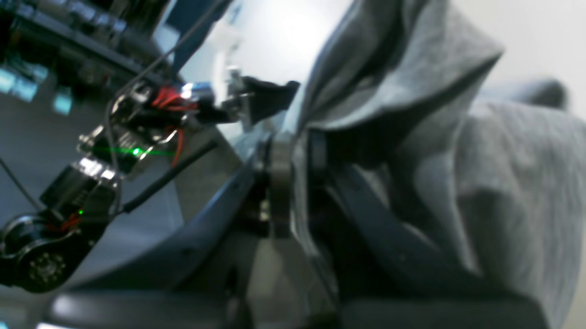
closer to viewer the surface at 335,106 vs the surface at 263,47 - the surface at 335,106
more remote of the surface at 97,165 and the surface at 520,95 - the surface at 97,165
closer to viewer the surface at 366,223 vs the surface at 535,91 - the surface at 366,223
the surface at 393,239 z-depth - 2.4 inches
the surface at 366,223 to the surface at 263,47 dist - 19.1 inches
